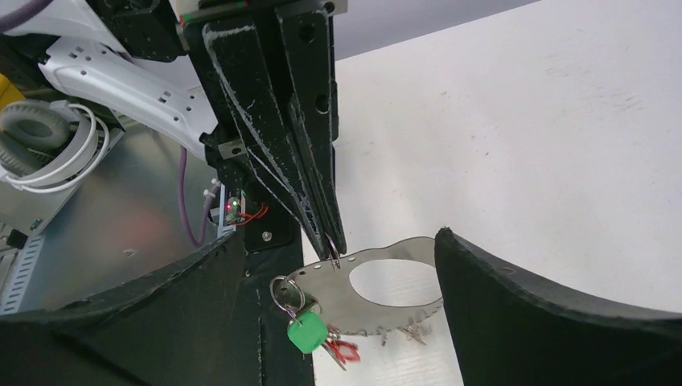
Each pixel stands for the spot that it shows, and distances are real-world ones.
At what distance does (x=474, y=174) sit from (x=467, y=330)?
38.2 centimetres

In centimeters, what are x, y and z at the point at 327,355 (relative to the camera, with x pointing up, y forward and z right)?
(-17.7, 38.6, -1.5)

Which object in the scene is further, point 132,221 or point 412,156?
point 132,221

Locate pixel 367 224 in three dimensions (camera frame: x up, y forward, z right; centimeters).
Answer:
(-3.8, 45.8, 3.4)

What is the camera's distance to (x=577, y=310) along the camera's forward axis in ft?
0.218

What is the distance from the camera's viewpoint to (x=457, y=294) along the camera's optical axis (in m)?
0.119

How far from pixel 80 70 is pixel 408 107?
1.398ft

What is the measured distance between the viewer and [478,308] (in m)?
0.101

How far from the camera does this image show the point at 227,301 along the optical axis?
0.412 feet

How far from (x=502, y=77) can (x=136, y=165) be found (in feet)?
2.119

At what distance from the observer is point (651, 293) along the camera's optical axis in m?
0.345

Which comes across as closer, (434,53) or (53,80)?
(53,80)

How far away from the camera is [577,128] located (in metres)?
0.459

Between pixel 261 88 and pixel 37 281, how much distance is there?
0.620m

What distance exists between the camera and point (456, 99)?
1.750 ft

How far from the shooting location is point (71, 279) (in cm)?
53.1

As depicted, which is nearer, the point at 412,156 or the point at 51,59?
the point at 51,59

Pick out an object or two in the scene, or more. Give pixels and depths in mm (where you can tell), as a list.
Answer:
- green-tagged key (306, 331): 204 mm
- red-tagged key (344, 350)
- keyring (301, 304)
